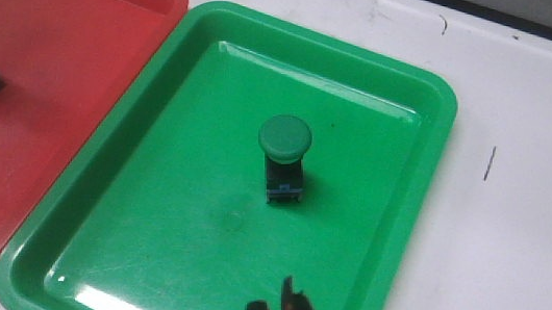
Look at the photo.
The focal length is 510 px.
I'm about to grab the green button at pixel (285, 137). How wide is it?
4 cm
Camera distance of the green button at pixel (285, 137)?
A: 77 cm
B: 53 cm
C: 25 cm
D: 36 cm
D: 36 cm
